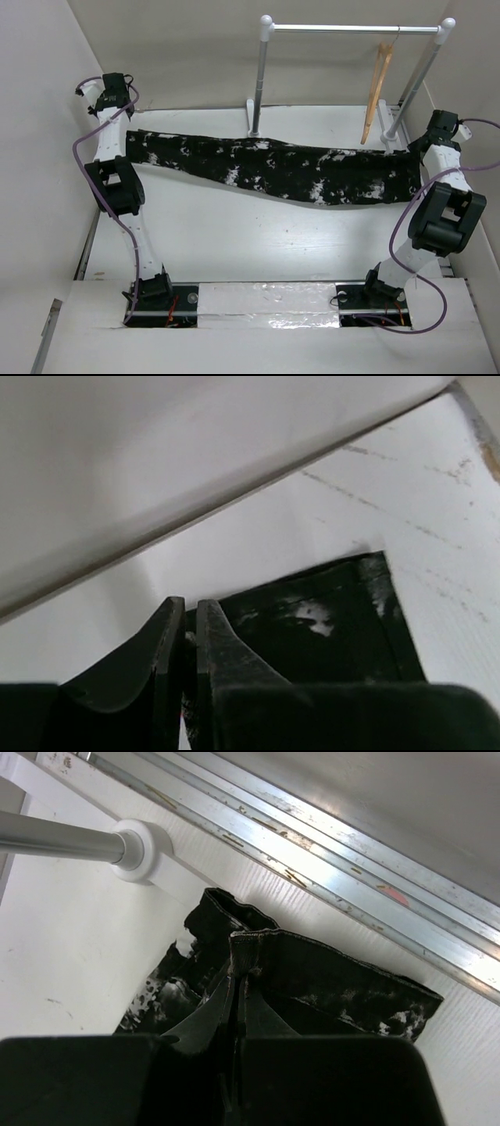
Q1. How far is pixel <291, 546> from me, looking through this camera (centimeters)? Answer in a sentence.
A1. The picture puts pixel <291, 546> at a depth of 31.0 centimeters.

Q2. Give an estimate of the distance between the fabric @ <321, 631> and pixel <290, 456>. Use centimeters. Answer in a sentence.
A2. A straight line from the fabric @ <321, 631> to pixel <290, 456> would be 11.7 centimeters long.

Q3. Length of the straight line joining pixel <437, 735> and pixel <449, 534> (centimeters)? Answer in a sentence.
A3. Measured point to point, pixel <437, 735> and pixel <449, 534> are 31.2 centimeters apart.

